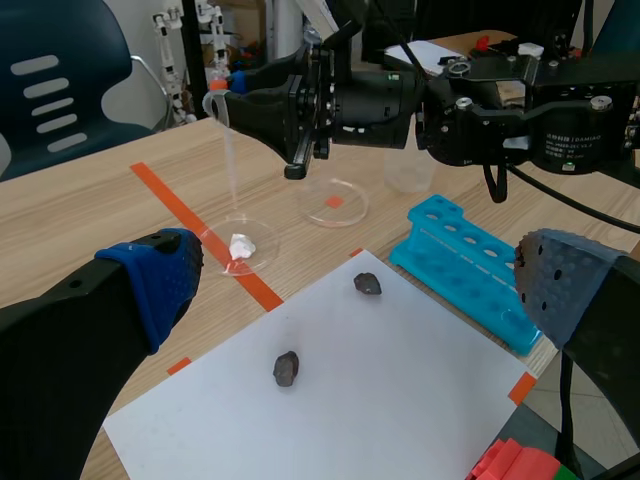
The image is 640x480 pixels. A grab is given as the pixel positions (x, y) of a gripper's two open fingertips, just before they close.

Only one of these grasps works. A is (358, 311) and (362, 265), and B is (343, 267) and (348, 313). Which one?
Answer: A

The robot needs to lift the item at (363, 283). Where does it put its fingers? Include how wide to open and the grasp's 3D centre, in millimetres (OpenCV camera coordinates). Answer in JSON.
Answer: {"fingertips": [[360, 266], [372, 311]], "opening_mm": 60, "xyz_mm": [44, 42, 406]}

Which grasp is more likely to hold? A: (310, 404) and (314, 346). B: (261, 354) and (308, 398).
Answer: B

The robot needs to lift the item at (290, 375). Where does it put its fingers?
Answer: [[262, 369], [310, 373]]

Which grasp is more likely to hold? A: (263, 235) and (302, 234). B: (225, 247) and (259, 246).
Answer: B

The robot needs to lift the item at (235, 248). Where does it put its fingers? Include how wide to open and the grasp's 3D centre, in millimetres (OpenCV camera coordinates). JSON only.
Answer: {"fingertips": [[221, 248], [263, 248]], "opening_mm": 45, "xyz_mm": [-90, 1, 438]}

